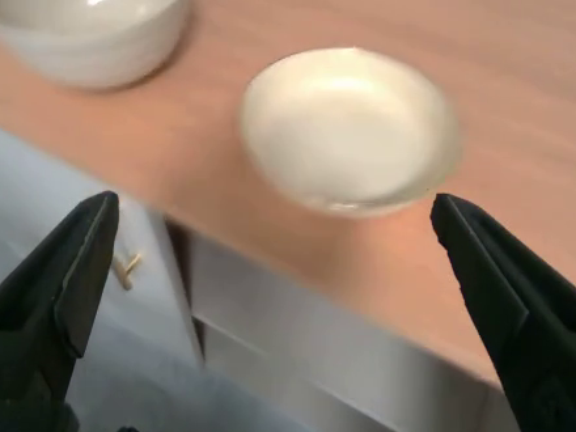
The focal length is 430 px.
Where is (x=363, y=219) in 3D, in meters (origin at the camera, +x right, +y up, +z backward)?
(0.047, -0.002, -0.278)

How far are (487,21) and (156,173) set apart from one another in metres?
0.329

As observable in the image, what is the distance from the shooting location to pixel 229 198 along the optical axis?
0.281 metres

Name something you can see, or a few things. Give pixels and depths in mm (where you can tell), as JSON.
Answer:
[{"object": "deep cream bowl", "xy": [85, 26]}, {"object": "shallow cream dish", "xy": [350, 127], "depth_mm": 318}, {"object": "gold handle", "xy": [130, 263]}]

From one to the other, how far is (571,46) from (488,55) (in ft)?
0.248

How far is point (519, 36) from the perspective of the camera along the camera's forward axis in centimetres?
39.4

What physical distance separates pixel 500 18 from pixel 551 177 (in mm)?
183

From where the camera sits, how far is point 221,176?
0.951 feet

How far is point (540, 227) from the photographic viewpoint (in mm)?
286

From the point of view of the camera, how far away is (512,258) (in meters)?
0.097

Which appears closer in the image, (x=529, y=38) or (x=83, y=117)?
(x=83, y=117)

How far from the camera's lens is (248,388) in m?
0.862

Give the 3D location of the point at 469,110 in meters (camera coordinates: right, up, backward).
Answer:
(0.137, 0.080, -0.338)

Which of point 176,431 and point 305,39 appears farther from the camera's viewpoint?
point 176,431

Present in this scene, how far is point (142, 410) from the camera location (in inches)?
33.27

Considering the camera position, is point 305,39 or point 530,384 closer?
point 530,384

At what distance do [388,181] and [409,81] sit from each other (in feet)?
0.269

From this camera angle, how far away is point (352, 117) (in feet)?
1.057
